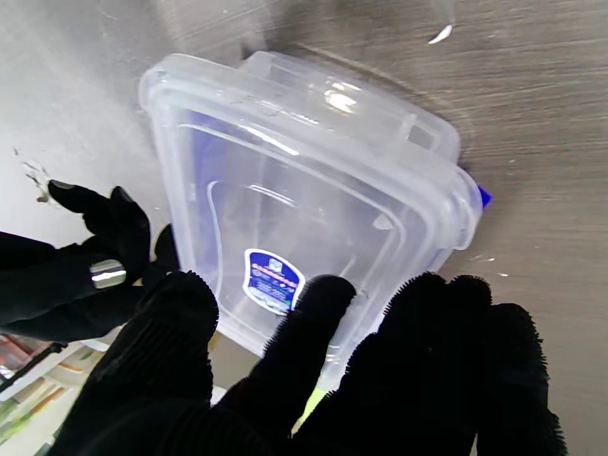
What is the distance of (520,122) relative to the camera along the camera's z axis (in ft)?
0.51

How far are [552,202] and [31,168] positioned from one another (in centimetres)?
52.9

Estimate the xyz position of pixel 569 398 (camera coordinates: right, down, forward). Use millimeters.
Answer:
(199, 127, 248)

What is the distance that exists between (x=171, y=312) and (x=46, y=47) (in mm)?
295

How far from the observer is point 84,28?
0.797 ft

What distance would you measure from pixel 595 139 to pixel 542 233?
5.5 centimetres

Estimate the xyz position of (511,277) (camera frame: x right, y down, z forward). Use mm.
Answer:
(127, 30, 208)

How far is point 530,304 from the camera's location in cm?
21.3

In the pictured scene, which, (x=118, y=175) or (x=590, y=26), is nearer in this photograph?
(x=590, y=26)

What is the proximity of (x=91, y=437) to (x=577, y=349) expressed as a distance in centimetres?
26.9

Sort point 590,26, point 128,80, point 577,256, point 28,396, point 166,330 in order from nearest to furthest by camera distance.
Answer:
point 166,330, point 590,26, point 577,256, point 128,80, point 28,396

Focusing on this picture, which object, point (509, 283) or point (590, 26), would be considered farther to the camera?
point (509, 283)

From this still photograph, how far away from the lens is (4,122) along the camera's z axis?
38.5 centimetres

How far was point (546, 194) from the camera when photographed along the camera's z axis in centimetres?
16.8

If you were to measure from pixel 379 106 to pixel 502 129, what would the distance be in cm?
5.7

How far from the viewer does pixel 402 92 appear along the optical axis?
17.0 cm

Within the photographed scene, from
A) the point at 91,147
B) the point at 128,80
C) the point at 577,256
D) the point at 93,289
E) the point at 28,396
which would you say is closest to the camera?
the point at 577,256

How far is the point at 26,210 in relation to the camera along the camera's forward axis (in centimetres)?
53.6

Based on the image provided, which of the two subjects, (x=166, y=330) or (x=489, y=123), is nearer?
(x=166, y=330)

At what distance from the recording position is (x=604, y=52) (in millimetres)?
127

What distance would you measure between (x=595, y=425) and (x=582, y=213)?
7.95 inches

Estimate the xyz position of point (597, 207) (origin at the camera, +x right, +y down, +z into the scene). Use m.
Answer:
(0.139, -0.010, 0.161)

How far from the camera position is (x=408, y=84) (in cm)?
16.7
